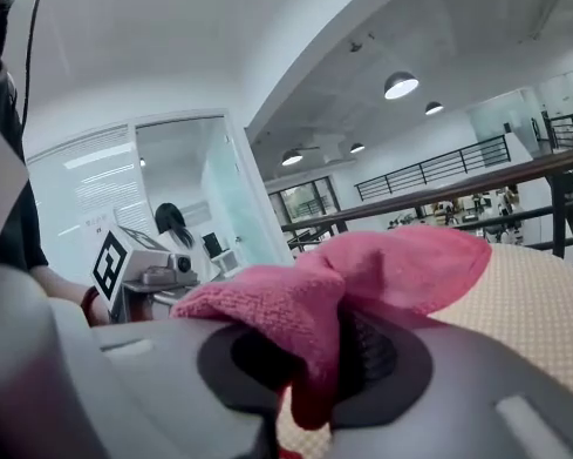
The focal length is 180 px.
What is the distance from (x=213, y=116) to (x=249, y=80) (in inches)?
25.07

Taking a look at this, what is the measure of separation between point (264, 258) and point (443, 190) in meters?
2.17

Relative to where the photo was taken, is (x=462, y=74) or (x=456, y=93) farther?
(x=456, y=93)

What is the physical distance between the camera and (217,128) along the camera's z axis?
200.2cm

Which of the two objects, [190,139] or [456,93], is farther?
[456,93]

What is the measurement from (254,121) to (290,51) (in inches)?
38.85

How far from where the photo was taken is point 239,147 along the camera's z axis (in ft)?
6.63

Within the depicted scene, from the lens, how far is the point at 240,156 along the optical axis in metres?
2.03

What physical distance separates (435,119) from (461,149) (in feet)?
5.13

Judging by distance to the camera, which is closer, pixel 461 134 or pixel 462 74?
pixel 462 74

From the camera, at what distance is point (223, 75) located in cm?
186.7

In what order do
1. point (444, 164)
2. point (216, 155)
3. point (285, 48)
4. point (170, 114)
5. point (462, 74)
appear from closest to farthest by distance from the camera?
point (285, 48) → point (170, 114) → point (216, 155) → point (462, 74) → point (444, 164)

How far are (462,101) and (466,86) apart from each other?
59.7 cm

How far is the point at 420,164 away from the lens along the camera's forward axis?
17.902 feet

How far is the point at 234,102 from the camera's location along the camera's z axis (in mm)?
1972

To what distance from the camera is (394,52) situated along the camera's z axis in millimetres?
2584

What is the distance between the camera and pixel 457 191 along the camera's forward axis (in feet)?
2.17

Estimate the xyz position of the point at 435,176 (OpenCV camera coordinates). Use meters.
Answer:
(5.931, -1.997, 5.353)

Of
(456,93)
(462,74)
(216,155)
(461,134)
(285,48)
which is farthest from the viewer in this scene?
(461,134)

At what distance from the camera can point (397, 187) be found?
263.69 inches

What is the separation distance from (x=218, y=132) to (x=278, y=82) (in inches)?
40.30

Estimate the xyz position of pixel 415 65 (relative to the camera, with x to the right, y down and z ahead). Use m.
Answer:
(3.578, -4.744, 2.942)

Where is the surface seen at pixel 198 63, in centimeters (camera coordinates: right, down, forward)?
(-129.5, -211.0, 170.5)
